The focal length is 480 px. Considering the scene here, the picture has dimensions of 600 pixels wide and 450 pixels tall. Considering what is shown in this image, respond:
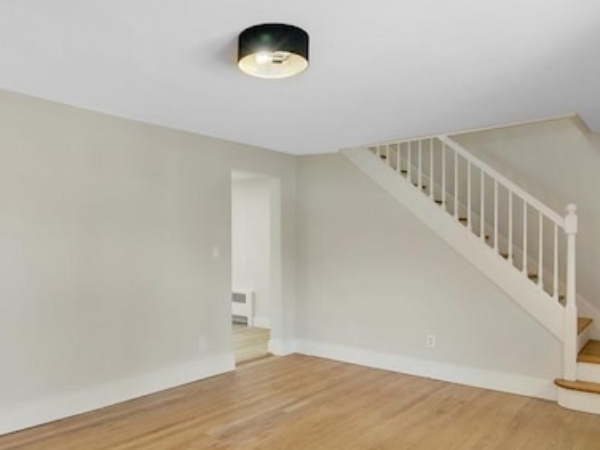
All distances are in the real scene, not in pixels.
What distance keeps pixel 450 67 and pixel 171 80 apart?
5.77 feet

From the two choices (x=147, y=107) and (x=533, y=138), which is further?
(x=533, y=138)

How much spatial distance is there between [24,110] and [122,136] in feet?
2.77

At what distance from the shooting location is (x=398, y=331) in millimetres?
5316

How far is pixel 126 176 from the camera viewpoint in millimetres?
4062

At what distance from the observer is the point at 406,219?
5.32m

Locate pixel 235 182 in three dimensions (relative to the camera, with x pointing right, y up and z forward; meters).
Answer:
(-1.09, 0.68, 7.84)

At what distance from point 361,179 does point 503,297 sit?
1904 mm

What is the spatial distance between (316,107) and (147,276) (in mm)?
2053

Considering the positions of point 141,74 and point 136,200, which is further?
point 136,200

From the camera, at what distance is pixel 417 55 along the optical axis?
9.62 ft

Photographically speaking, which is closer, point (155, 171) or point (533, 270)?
point (155, 171)

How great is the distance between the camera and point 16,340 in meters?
3.18

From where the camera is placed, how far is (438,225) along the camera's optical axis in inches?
202

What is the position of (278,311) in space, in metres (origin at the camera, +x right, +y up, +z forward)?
(-0.29, -1.07, 5.87)

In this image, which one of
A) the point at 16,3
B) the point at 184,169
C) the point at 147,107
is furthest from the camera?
the point at 184,169

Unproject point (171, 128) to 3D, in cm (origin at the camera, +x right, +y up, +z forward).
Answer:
(-122, 90, 446)

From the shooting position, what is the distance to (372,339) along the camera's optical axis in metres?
5.47

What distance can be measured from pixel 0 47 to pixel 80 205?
1408 mm

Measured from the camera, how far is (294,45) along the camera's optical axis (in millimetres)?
2424

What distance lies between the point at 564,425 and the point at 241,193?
18.1ft

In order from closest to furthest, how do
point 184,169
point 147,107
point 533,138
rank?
point 147,107 < point 184,169 < point 533,138

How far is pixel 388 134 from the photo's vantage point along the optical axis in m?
4.89
